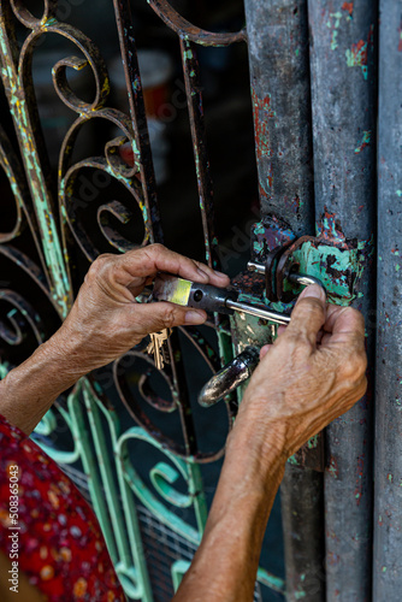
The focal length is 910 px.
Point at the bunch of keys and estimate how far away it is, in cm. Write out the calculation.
Position in the image: (159, 347)
Edges: (158, 369), (161, 330)
Size in the image = √((161 - 158)² + (369 - 330)²) = 39 px
Real size ≈ 2.6 cm
Depth = focal length · real size / size in the image = 910 · 2.6 / 39 = 60.7 cm
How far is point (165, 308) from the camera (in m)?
0.560
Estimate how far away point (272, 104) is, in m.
0.495
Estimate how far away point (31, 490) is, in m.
0.480
